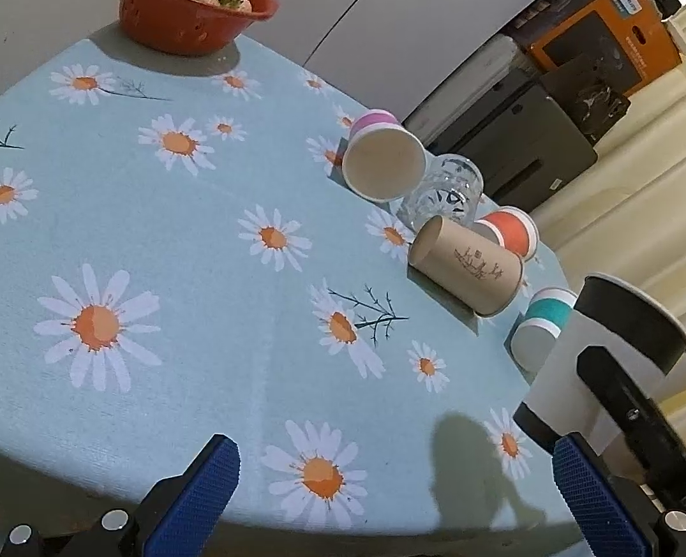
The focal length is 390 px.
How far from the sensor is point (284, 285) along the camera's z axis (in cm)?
24.5

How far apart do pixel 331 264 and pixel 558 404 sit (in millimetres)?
179

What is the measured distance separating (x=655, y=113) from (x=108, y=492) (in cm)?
165.0

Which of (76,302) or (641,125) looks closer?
(76,302)

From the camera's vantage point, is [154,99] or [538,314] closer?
[154,99]

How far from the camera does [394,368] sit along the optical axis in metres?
0.260

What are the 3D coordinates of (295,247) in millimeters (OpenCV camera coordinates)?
(-33, -21, 271)

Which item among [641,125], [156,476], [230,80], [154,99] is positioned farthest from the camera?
[641,125]

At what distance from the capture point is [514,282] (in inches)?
12.69

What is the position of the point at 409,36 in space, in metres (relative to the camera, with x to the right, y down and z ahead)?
(0.224, -0.979, 1.354)

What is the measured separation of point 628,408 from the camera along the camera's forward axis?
0.129 meters

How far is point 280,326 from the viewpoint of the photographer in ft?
0.739

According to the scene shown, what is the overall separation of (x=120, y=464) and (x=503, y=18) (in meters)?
1.735

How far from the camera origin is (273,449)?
17.7 centimetres

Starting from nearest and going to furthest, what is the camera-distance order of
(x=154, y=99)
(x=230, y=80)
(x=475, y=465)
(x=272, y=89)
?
(x=475, y=465), (x=154, y=99), (x=230, y=80), (x=272, y=89)

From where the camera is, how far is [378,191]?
362 mm

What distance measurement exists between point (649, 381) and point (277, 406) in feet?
0.618

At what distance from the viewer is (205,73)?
0.335 meters

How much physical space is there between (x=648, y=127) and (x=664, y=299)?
65.2 cm

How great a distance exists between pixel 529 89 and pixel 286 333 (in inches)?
49.94

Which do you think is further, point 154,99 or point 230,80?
point 230,80

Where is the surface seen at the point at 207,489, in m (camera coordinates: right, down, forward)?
(-0.037, 0.052, 0.086)

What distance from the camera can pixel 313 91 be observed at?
0.446 m
